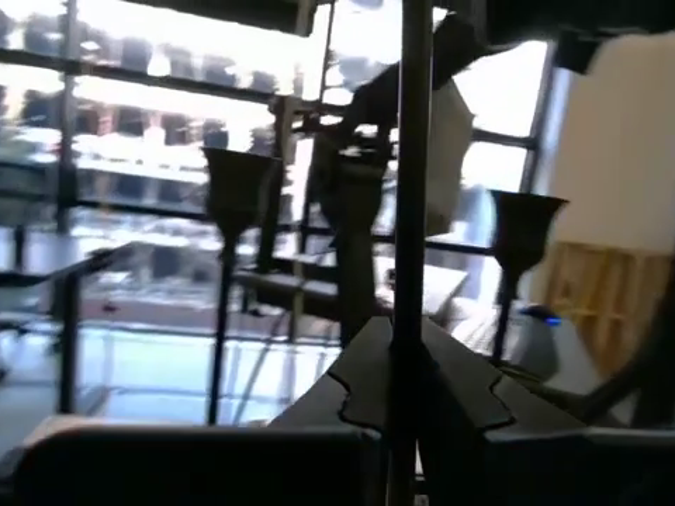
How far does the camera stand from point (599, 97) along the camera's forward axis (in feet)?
9.960

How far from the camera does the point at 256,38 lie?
3.244 metres

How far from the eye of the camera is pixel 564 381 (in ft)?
2.736

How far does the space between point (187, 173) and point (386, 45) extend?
67.89 inches

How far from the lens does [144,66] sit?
321.4cm

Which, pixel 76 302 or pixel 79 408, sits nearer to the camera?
pixel 76 302

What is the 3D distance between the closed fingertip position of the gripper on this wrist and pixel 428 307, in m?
0.860

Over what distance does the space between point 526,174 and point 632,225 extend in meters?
0.814

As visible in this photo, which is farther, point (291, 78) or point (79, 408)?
point (291, 78)

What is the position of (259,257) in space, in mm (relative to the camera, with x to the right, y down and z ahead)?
(-180, 12, 1069)

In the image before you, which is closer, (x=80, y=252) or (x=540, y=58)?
(x=80, y=252)

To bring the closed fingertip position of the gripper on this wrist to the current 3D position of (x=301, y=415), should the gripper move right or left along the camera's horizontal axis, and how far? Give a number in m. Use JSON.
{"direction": "left", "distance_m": 0.019}

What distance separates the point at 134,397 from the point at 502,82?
10.254 feet

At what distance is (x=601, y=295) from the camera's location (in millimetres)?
3245

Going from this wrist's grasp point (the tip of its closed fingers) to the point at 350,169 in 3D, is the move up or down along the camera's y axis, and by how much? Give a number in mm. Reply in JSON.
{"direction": "up", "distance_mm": 112}

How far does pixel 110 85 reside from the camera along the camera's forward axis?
3.219m

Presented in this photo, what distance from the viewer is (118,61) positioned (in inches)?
125.75

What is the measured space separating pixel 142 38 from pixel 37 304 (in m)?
1.940

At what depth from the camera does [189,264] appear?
340.5 cm

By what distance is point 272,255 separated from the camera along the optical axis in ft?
3.528

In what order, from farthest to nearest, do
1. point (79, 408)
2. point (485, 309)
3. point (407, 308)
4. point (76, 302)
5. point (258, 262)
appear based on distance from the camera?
point (79, 408) → point (76, 302) → point (485, 309) → point (258, 262) → point (407, 308)

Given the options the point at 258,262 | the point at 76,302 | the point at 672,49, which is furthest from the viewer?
the point at 672,49

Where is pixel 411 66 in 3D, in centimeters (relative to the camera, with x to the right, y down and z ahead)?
(1.3, -3.4, 8.2)

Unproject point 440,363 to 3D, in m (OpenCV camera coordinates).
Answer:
(0.018, 0.019, 0.079)

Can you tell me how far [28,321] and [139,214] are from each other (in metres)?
0.977

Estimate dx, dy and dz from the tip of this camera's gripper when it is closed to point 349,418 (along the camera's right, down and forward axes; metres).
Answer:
(-0.013, 0.002, -0.048)

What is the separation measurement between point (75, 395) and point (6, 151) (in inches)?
84.57
